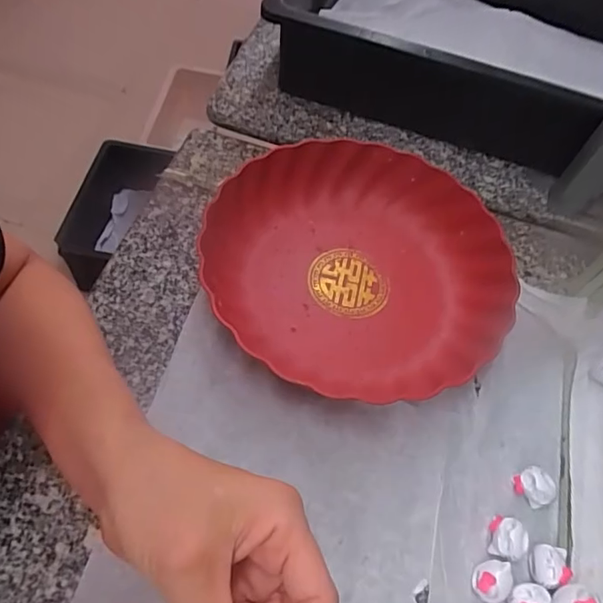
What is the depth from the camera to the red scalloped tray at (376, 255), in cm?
41.2
